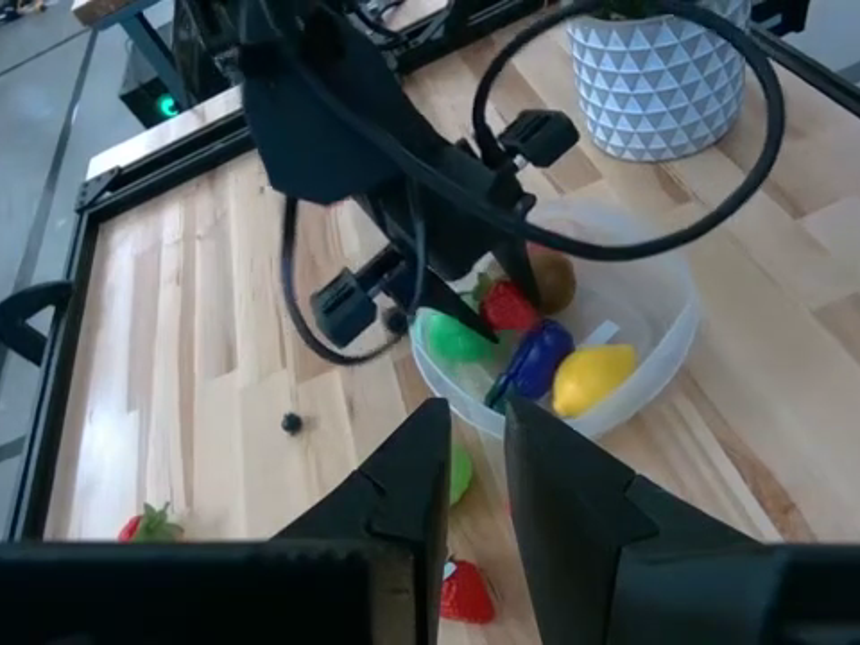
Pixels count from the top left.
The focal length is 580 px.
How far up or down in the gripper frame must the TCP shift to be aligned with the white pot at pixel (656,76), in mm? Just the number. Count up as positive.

84

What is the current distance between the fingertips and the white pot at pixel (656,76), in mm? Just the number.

395

